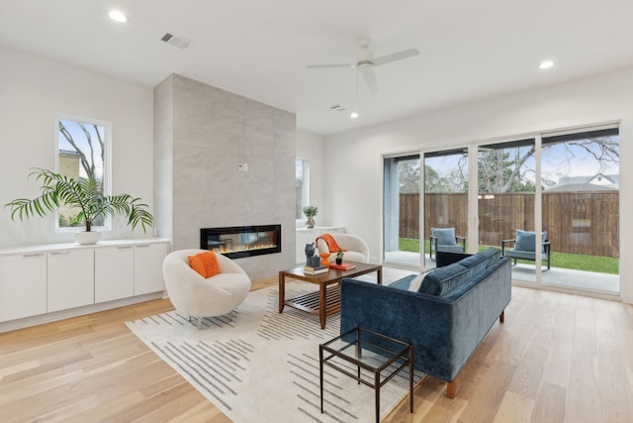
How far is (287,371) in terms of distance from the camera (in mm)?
2252

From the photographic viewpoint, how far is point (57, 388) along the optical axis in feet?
6.84

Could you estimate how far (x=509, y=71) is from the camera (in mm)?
3967

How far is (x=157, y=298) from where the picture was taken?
4.09m

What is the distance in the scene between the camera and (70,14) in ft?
9.22

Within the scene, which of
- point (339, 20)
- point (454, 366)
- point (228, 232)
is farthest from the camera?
point (228, 232)

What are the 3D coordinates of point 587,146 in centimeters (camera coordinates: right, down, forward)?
(385, -93, 425)

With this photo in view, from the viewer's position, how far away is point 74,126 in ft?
12.9

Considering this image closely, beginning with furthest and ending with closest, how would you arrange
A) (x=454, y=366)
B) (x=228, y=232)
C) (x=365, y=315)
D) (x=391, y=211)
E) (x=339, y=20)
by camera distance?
(x=391, y=211)
(x=228, y=232)
(x=339, y=20)
(x=365, y=315)
(x=454, y=366)

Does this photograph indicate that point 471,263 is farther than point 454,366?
Yes

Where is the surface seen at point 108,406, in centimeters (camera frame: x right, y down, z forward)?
(-131, 123, 189)

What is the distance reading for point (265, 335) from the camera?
9.49 ft

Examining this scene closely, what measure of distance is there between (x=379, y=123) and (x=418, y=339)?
523cm

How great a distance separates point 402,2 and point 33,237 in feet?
15.5

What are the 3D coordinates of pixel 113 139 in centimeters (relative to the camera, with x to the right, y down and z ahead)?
(-279, -99, 412)

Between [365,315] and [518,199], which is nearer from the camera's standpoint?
[365,315]

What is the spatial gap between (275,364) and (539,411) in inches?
69.6

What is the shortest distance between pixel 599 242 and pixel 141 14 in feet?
20.3

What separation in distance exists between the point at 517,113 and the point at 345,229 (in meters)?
3.90

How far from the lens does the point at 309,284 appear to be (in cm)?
466

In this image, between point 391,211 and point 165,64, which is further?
point 391,211

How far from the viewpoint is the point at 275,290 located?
4441 millimetres

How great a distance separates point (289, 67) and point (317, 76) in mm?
458
